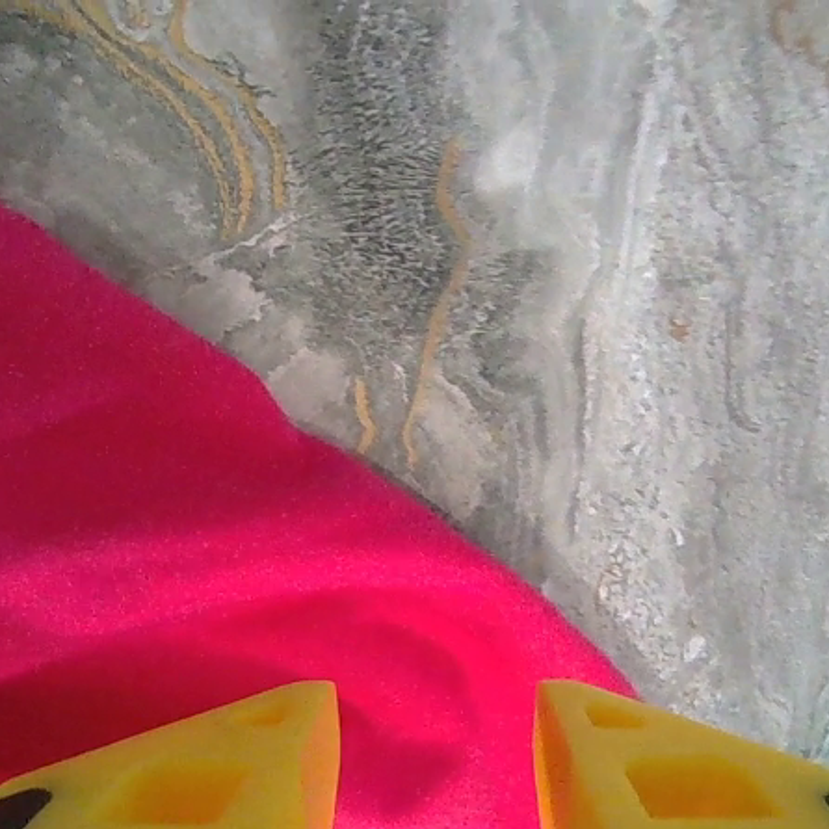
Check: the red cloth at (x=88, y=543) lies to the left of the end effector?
yes
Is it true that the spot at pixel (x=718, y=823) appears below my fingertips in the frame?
yes
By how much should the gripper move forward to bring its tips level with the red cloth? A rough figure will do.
3 cm
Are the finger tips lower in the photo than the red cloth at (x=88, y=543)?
yes
